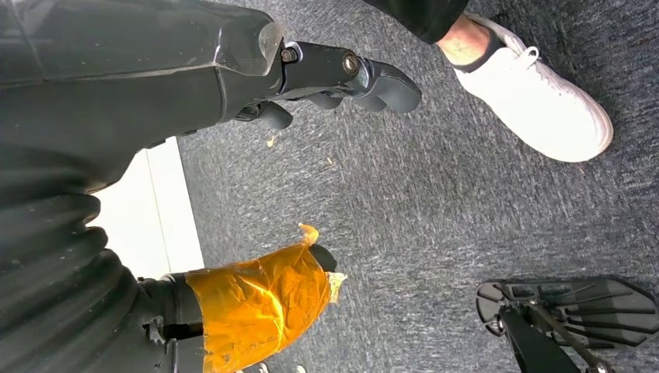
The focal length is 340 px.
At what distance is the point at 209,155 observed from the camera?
1148mm

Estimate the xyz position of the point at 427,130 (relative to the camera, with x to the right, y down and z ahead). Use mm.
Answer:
(173, -95, 599)

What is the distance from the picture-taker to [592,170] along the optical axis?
445 millimetres

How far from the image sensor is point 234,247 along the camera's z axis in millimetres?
1102

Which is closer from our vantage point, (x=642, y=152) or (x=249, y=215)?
(x=642, y=152)

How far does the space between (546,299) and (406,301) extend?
25.9 centimetres

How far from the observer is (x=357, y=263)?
2.442 feet

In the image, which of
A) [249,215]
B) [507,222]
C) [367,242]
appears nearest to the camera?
[507,222]

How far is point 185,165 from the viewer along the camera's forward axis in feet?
4.20

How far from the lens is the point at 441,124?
58.0cm

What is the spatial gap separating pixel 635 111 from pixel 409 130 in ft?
1.02

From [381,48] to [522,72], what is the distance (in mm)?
303

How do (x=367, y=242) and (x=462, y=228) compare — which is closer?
(x=462, y=228)

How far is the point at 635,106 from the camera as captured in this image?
0.41 meters

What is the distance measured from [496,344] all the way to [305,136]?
0.57m

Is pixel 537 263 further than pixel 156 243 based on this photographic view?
No

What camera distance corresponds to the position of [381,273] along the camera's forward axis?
27.60 inches

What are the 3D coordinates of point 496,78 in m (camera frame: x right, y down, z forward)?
(0.204, -0.129, 0.408)

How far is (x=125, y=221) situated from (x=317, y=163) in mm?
784

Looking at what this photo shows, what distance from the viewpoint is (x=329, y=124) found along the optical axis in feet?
2.49

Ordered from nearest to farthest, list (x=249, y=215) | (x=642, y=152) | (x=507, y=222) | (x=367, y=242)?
(x=642, y=152) → (x=507, y=222) → (x=367, y=242) → (x=249, y=215)

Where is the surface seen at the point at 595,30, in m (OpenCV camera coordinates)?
(0.342, -0.197, 0.427)

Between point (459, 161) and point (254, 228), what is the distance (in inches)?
25.89
